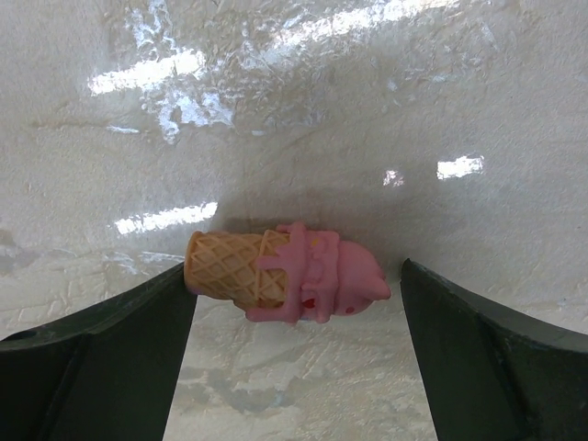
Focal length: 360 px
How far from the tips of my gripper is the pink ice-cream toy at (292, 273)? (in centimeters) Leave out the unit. 3.2
